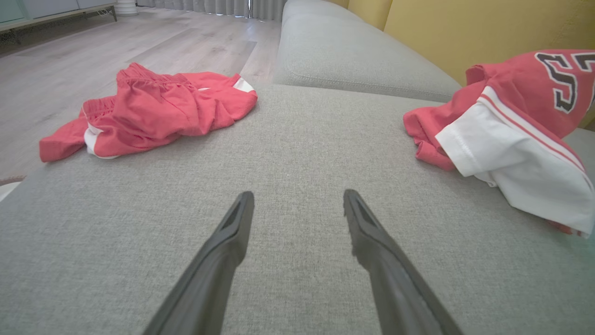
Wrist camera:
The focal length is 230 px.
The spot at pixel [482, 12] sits 66 cm from the camera.
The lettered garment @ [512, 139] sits 19 cm from the camera.
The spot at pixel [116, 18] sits 220 cm from the camera.
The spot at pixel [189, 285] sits 6 cm from the camera.
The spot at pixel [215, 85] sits 34 cm from the camera.
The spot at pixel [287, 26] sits 111 cm from the camera.
